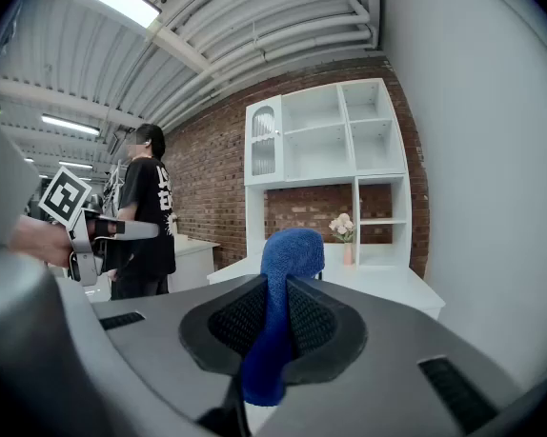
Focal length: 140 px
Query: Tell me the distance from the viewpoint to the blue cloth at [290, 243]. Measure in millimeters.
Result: The depth is 109 mm.
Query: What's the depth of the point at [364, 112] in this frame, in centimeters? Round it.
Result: Maybe 79 cm.
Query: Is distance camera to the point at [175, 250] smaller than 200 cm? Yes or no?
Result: yes
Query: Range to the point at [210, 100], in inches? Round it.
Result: I'd estimate 59 in.
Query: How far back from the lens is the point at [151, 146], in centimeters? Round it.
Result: About 67 cm from the camera.
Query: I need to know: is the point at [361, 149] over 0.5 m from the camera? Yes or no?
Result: yes
